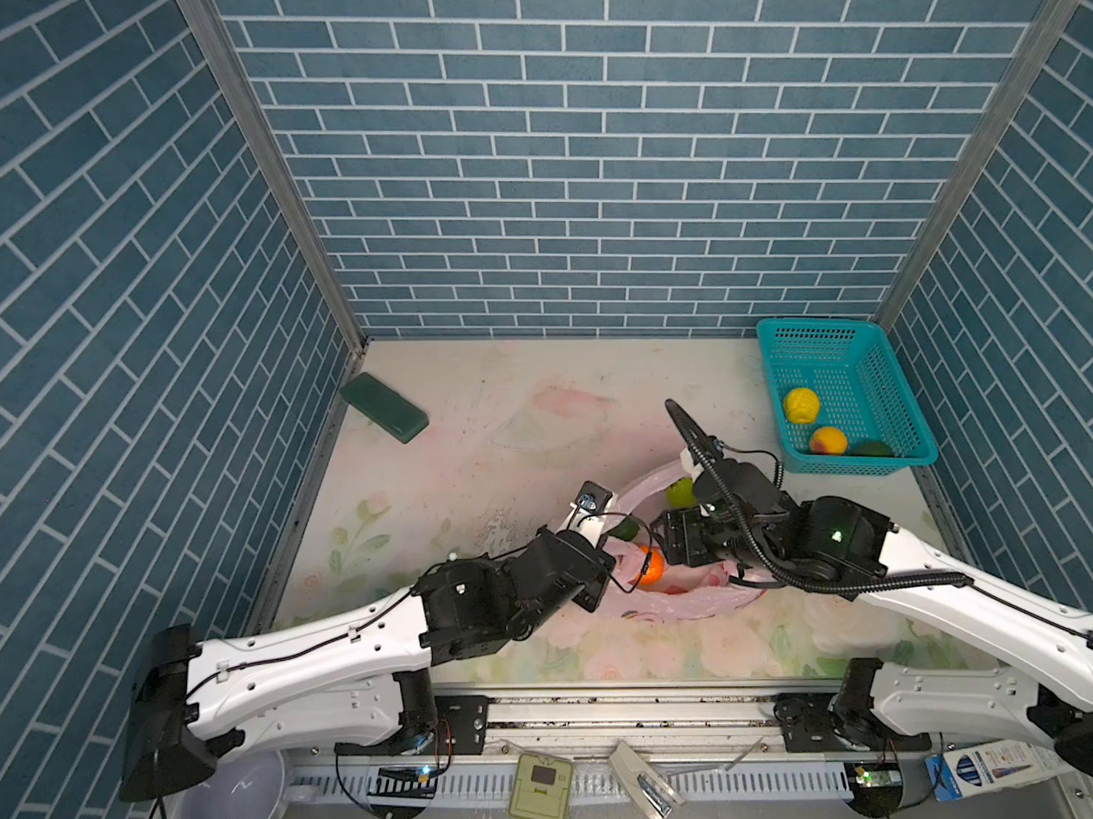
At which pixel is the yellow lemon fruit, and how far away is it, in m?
(802, 404), 1.054 m
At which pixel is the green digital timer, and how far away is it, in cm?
(543, 786), 69.1 cm
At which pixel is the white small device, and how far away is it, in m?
(649, 790), 0.688 m
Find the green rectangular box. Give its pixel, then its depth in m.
(401, 418), 1.101 m
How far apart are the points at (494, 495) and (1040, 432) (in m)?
0.880
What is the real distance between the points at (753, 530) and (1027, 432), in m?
0.610
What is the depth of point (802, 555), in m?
0.495
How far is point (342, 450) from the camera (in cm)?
107.6
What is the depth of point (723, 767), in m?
0.724
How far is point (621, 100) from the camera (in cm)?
87.1
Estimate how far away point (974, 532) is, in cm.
95.5
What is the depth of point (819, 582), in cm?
48.3
